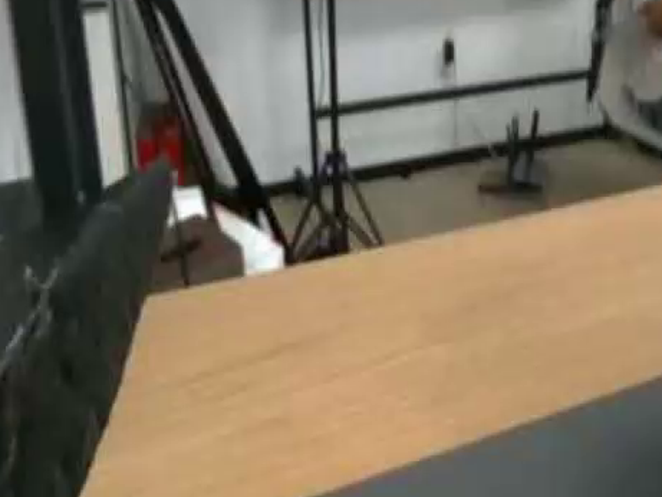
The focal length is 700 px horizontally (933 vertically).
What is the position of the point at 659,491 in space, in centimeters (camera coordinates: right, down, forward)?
(20.7, 11.5, 42.9)

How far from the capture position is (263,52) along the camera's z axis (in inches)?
116.63

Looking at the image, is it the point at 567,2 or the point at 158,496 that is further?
the point at 567,2

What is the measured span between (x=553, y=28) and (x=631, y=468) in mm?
3031

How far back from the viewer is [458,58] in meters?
3.122

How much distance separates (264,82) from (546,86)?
1.337 m

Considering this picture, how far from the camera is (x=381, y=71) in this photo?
3.039 meters

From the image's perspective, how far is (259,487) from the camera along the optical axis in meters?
0.452

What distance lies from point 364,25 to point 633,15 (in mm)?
1278

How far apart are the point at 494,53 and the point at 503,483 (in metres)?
2.906

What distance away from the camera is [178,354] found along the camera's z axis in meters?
0.575

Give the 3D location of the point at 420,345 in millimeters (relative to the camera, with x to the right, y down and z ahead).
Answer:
(73, 58, 568)

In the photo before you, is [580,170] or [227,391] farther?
[580,170]

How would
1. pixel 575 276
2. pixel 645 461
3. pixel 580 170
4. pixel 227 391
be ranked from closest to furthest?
pixel 645 461 < pixel 227 391 < pixel 575 276 < pixel 580 170

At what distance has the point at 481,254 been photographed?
681 mm

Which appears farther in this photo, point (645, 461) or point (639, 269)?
point (639, 269)

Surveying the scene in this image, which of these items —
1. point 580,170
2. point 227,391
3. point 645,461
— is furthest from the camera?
point 580,170

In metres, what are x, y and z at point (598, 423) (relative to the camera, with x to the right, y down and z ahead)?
(0.187, 0.091, 0.481)

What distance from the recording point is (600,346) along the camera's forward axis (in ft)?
1.805

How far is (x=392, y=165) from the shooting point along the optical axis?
3181 millimetres

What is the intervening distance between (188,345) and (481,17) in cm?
276.9

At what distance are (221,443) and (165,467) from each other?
3.8 cm

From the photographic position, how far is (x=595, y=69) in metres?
2.190
